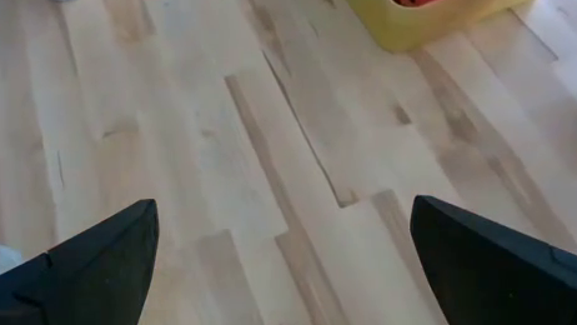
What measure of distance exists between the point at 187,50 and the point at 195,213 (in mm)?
164

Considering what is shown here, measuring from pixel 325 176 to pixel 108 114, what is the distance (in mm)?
207

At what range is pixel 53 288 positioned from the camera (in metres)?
0.06

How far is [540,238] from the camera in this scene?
313 mm

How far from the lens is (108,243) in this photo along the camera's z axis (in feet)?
0.25

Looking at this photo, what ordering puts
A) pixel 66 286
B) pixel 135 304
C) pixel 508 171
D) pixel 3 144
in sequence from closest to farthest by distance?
pixel 66 286 < pixel 135 304 < pixel 508 171 < pixel 3 144

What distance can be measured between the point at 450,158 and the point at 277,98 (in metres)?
0.15

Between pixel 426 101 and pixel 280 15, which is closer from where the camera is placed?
pixel 426 101

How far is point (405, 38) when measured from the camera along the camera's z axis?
0.35 meters

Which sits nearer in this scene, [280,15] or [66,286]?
[66,286]

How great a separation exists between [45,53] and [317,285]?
35.0 centimetres

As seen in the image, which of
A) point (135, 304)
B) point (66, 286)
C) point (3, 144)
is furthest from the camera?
point (3, 144)

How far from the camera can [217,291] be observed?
11.95 inches

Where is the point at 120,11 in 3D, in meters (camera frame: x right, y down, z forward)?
(-0.178, -0.159, 0.412)

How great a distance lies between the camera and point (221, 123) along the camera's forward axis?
358mm

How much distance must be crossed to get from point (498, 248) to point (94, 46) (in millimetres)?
417

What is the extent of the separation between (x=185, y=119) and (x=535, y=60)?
1.027 ft

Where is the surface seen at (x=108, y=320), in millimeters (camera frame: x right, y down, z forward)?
(-34, 30, 75)

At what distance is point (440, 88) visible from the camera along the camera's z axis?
363 mm

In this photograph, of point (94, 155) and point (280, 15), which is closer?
point (94, 155)

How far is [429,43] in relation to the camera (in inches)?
15.00

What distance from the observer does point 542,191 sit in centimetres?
32.6

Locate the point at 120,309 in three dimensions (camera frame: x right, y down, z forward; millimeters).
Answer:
(-34, 30, 80)
